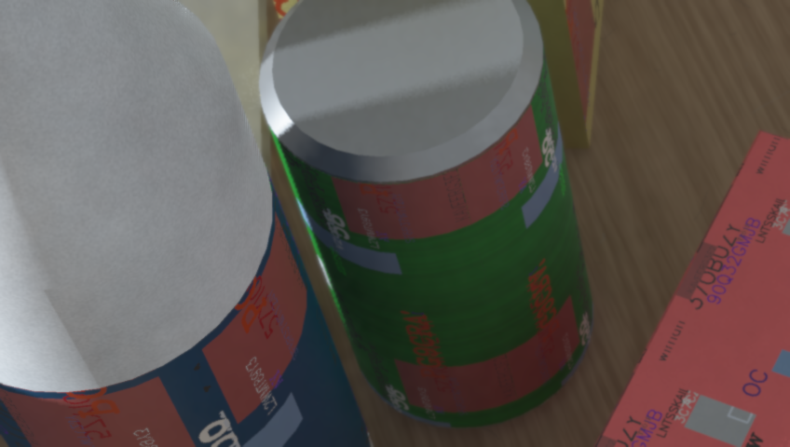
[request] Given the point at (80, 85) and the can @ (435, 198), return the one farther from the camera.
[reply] the can @ (435, 198)
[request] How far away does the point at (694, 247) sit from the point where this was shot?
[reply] 23.6 in
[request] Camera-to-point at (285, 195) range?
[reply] 24.9 in
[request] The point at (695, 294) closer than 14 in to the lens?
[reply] no
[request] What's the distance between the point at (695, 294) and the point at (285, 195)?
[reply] 6.6 in
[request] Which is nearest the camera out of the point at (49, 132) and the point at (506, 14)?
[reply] the point at (49, 132)
